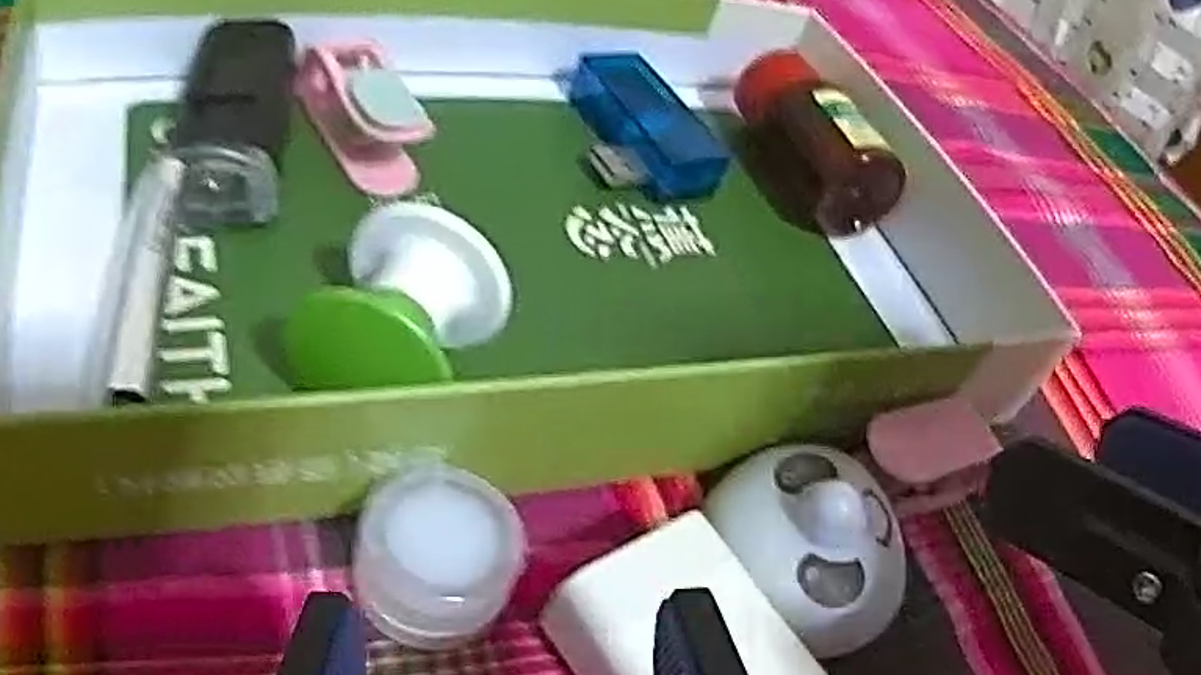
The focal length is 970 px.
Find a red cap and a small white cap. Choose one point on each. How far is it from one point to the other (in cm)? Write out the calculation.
Red cap: at (769, 79), depth ≈ 26.5 cm
Small white cap: at (436, 558), depth ≈ 15.1 cm
Gap across the image ≈ 14.5 cm
Depth gap = 26.5 − 15.1 = 11.4 cm
Straight-line distance = √(gap across the image² + depth gap²) = √(14.5² + 11.4²) = 18.4 cm
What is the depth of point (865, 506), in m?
0.170
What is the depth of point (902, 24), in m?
0.404
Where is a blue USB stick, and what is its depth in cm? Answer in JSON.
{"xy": [644, 127], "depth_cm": 25.0}
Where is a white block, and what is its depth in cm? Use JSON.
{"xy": [620, 616], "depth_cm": 14.9}
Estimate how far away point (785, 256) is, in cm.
25.0
